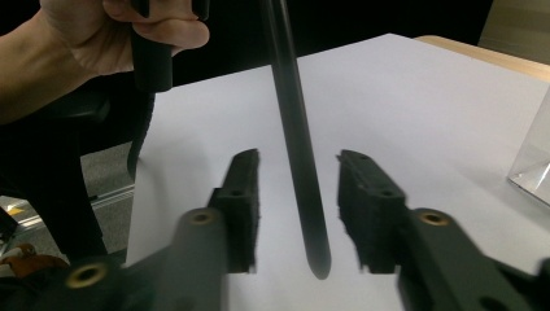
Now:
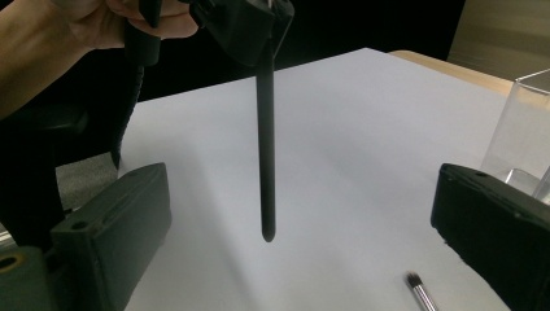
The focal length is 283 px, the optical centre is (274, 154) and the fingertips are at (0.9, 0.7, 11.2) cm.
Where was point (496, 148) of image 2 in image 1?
[534, 137]
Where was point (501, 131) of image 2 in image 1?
[543, 118]
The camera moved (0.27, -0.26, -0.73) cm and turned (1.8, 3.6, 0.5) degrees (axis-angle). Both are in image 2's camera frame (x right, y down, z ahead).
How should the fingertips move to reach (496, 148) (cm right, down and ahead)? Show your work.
In image 1: (534, 137)
Lens distortion: small
Corrected for the turn = (534, 137) rotated by (-1.8, -3.6, -0.5) degrees = (503, 145)
Disparity in x = 503 - 496 = 7 px, too small to triangulate
Depth by eye: about 22.1 cm
Right of the camera: about 17.5 cm
Down from the camera: about -0.5 cm
From the fingertips = (right, down, depth) - fingertips = (17.5, -0.5, 22.1) - (0.9, 0.7, 11.2) = (16.6, -1.2, 10.9) cm
Between the fingers? no
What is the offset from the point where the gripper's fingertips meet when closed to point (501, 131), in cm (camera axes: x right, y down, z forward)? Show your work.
In image 1: (543, 118)
Lens distortion: small
Corrected for the turn = (543, 118) rotated by (-1.8, -3.6, -0.5) degrees = (510, 127)
Disparity in x = 510 - 501 = 9 px, too small to triangulate
Depth by eye: about 21.3 cm
Right of the camera: about 17.3 cm
Down from the camera: about -1.8 cm
From the fingertips = (right, down, depth) - fingertips = (17.3, -1.8, 21.3) - (0.9, 0.7, 11.2) = (16.4, -2.5, 10.1) cm
Between the fingers? no
